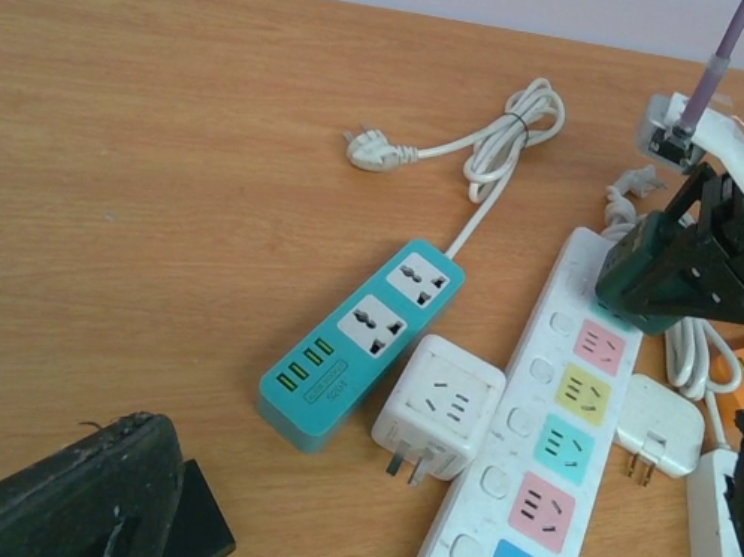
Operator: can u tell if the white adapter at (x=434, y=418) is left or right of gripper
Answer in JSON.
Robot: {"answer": "left"}
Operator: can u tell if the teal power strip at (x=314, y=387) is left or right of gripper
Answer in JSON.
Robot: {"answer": "left"}
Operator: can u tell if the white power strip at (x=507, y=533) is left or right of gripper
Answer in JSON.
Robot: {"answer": "right"}
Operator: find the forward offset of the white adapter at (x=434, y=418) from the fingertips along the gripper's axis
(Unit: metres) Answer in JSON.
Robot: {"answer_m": 0.172}
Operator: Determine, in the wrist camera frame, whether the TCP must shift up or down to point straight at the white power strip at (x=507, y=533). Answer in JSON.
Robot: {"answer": "down"}
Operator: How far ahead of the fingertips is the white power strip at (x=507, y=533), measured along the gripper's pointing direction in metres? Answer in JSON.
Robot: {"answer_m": 0.146}
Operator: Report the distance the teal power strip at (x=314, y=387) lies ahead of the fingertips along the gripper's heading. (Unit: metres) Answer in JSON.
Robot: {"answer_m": 0.194}
